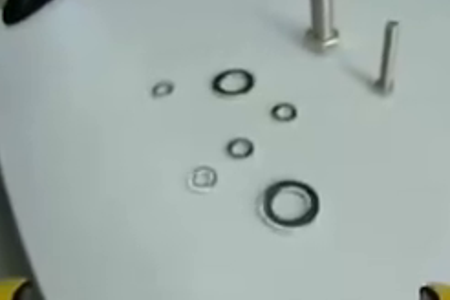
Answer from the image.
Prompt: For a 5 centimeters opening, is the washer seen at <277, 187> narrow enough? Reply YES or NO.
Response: YES

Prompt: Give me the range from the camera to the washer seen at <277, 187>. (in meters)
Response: 0.234 meters

